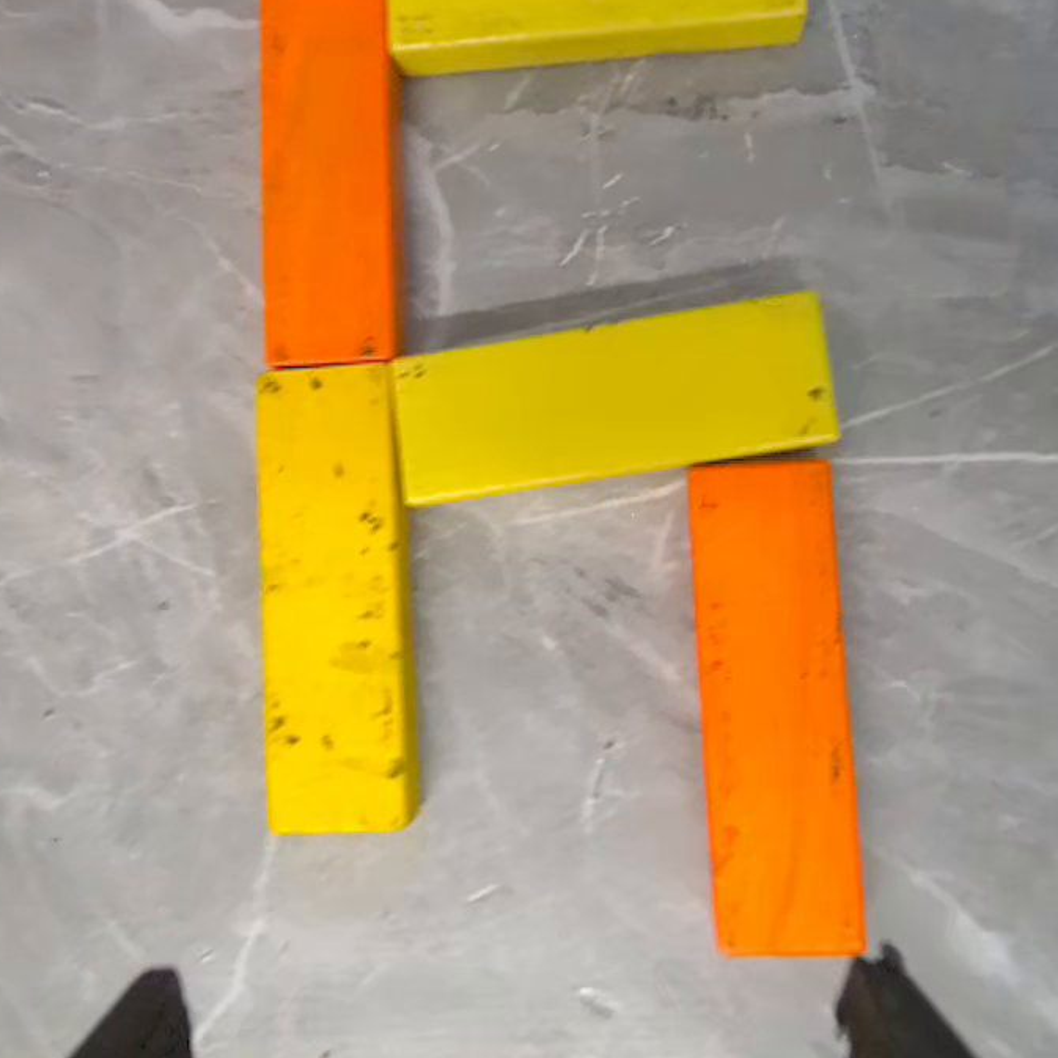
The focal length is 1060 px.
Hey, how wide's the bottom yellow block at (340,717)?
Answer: 3.1 centimeters.
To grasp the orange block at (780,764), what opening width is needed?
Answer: 2.9 centimeters.
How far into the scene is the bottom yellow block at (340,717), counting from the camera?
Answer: 22.0 centimeters.
